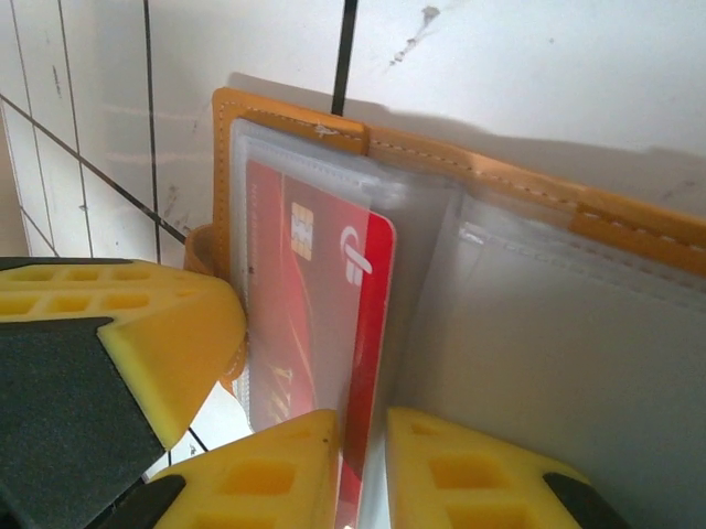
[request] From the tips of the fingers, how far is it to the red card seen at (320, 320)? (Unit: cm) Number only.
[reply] 2.5
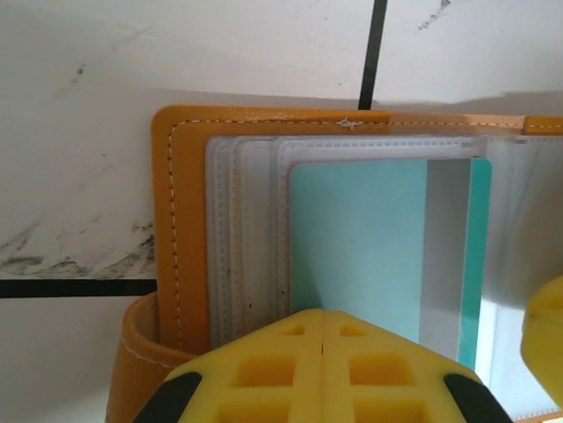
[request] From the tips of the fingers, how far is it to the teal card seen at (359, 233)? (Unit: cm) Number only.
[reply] 2.4
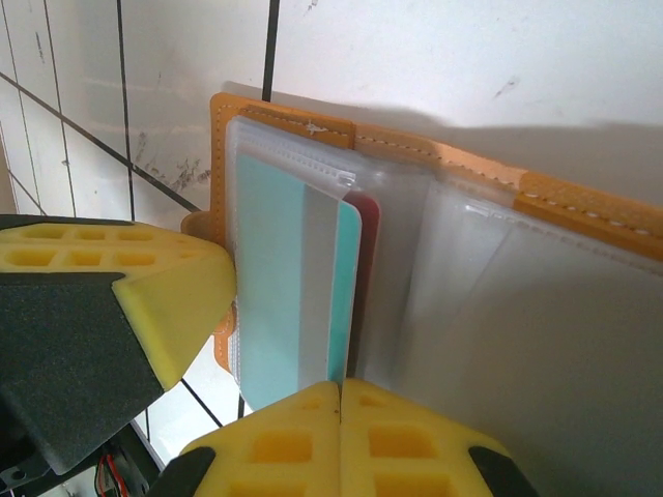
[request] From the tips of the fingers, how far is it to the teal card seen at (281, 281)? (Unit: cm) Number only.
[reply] 3.5
